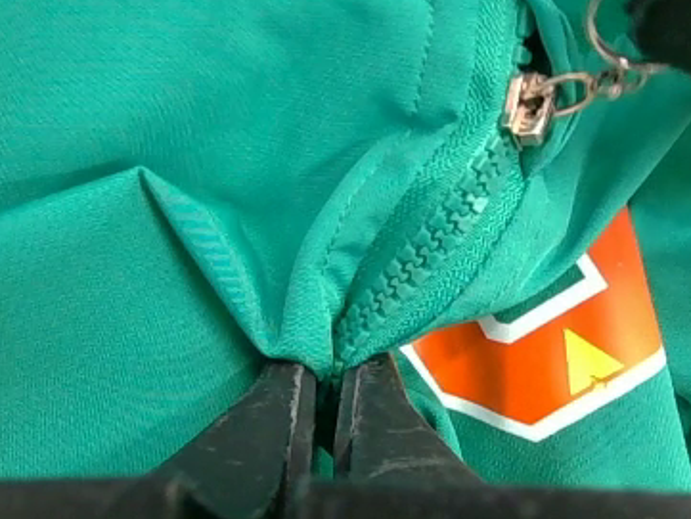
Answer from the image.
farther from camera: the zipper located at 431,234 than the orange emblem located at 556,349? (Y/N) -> N.
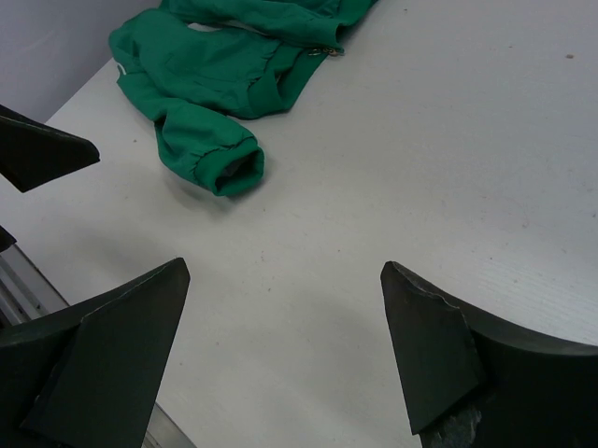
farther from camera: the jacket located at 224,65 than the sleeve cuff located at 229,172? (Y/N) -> Y.
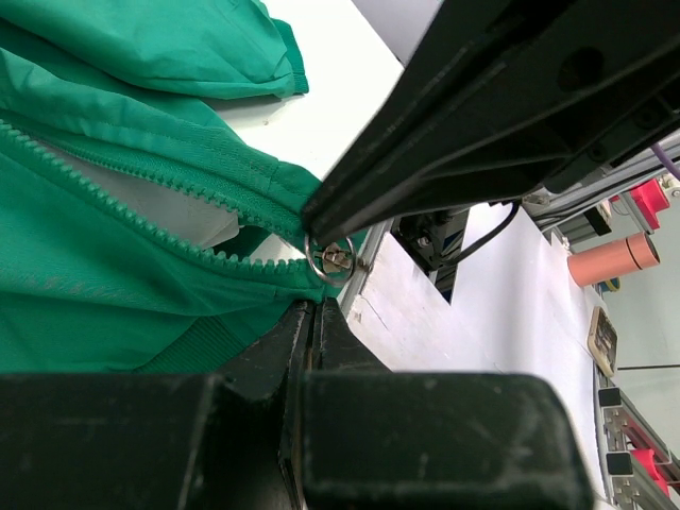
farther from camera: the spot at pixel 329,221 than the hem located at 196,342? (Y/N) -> N.
